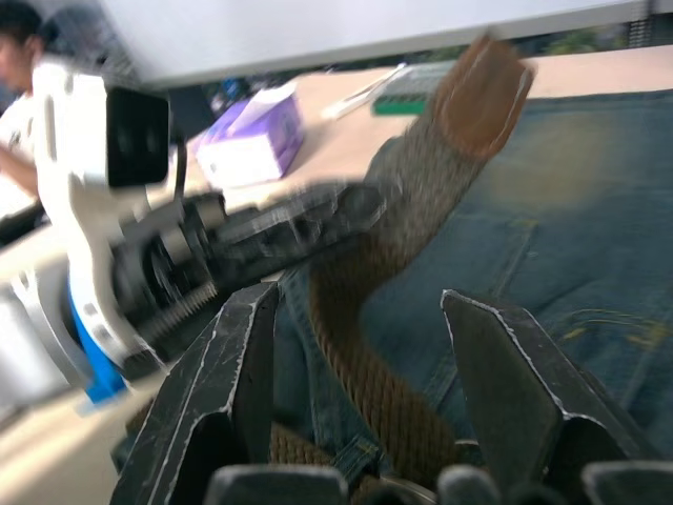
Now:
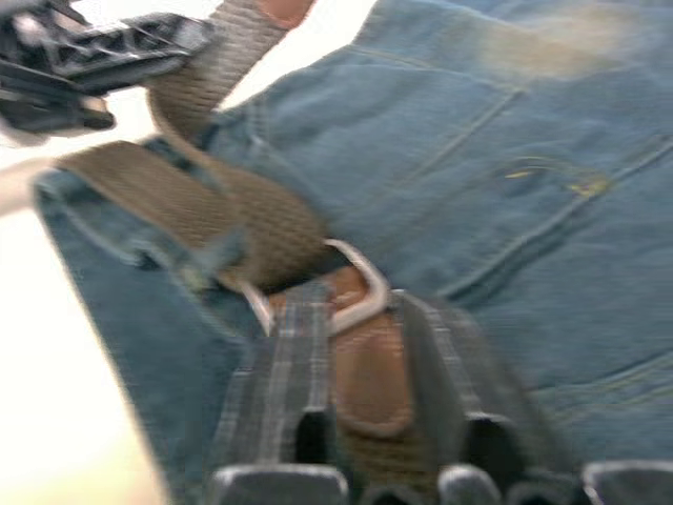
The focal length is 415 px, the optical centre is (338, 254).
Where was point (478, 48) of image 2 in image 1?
[481, 184]
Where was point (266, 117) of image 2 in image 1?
hidden
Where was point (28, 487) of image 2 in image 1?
out of view
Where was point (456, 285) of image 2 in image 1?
hidden
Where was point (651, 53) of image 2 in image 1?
[644, 164]
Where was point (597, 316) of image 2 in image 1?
out of view
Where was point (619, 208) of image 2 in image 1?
out of view
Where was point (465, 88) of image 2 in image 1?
[484, 232]
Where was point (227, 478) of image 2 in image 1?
on the gripper
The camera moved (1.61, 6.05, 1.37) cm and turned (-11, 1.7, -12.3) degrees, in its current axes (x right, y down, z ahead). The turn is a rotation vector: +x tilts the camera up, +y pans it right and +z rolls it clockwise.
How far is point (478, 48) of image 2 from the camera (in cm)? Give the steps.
Same point in image 1: (481, 184)
Lens distortion: small
With the camera's turn undone = (481, 184) rotated by (11, -1.7, 12.3) degrees = (494, 133)
Parallax in y = 133 − 48 = 85 px
Pixels from centre = 133 − 254 = -121 px
Depth = (focal length × move down − pixels from centre × move ahead) / parallax = (415 × 6.05 − (-121) × 1.37) / 85 = (2510.75 − (-165.77)) / 85 = 2676.52 / 85 = 31.5 cm
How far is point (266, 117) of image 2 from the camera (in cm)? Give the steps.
Same point in image 1: hidden, so can't triangulate
Depth by eye ≈ 27.8 cm
